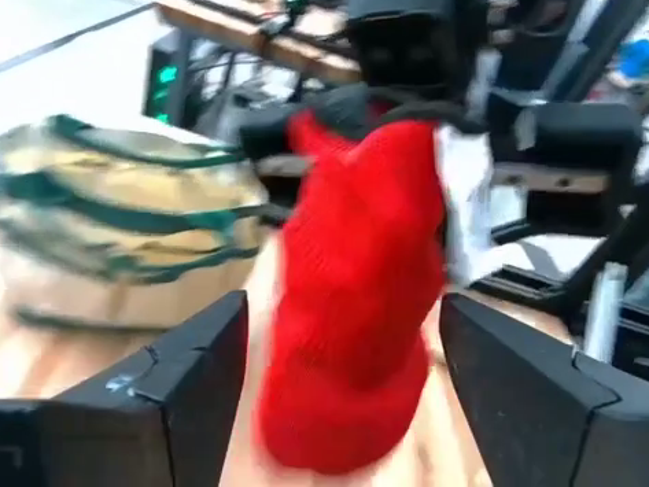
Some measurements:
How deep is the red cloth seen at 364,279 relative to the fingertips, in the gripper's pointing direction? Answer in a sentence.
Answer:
Counting only the direction the gripper points, the red cloth seen at 364,279 is ahead of the jaw tips by 22 mm.
